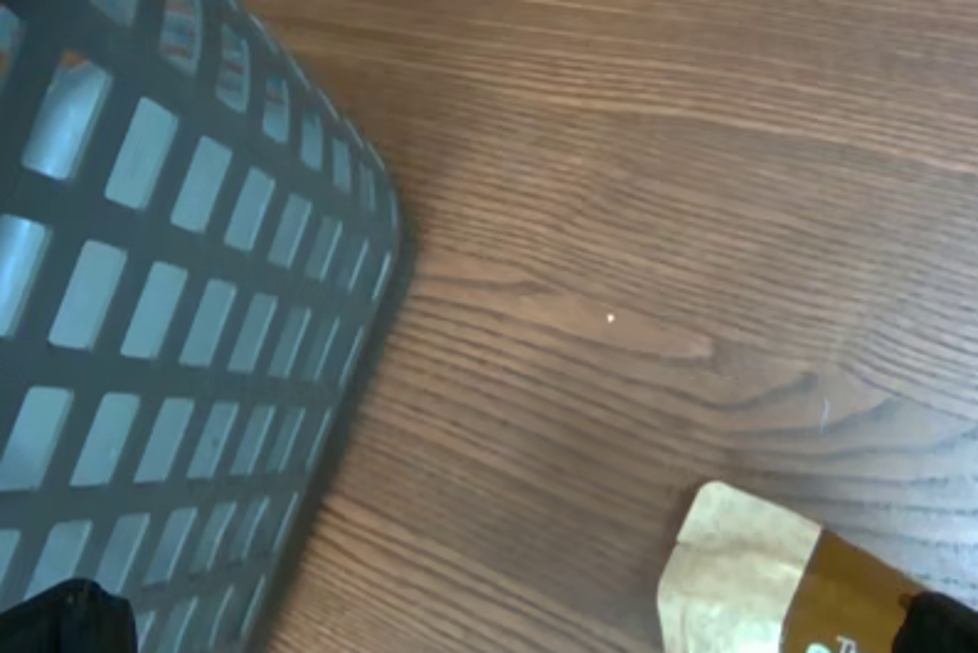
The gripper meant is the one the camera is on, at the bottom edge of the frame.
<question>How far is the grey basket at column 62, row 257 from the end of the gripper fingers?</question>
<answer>13.9 cm</answer>
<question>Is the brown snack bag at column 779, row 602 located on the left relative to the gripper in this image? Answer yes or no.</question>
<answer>No</answer>
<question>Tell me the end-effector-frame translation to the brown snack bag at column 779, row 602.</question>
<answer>Right by 9.1 cm, down by 11.8 cm and forward by 12.7 cm</answer>
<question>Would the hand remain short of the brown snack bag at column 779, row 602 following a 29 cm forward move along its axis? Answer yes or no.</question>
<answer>No</answer>
